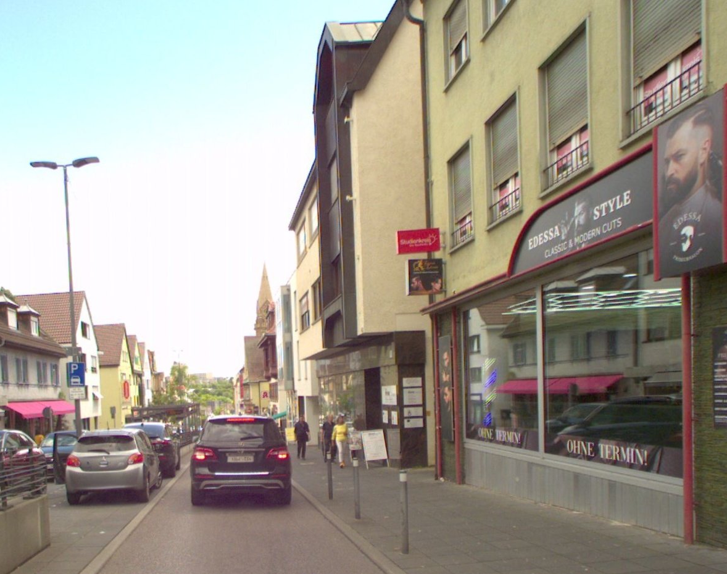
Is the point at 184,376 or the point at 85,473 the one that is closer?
the point at 85,473

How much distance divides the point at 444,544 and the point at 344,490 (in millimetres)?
5838

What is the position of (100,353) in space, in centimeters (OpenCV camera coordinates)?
(-2408, 552, 5165)

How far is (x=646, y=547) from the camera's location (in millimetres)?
6412

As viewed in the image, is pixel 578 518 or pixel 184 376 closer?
pixel 578 518

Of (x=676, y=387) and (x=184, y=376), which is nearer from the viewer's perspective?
(x=676, y=387)

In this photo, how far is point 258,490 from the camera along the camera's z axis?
1032 centimetres

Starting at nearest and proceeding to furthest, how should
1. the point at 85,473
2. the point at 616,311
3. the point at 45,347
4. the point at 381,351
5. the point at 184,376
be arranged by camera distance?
the point at 85,473, the point at 616,311, the point at 381,351, the point at 45,347, the point at 184,376

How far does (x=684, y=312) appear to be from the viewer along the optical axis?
271 inches

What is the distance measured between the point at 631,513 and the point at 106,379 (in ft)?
207

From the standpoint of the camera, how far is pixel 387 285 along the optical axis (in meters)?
17.0

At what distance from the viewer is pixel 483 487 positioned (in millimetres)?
11153

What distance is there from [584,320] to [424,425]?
466cm

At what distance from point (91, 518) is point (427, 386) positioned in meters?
10.2

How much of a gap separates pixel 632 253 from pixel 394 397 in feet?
32.1

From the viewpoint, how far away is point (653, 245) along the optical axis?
22.4 ft

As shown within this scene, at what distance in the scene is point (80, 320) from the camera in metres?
46.2

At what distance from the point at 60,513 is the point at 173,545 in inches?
145

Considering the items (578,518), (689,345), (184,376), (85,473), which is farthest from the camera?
(184,376)

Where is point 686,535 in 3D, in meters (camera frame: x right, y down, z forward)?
(3.14, 2.49, 6.55)

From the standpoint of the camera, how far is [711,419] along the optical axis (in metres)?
6.60

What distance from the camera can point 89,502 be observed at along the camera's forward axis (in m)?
10.4

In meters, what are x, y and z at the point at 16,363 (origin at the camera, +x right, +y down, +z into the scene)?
(-20.13, 3.90, 31.46)
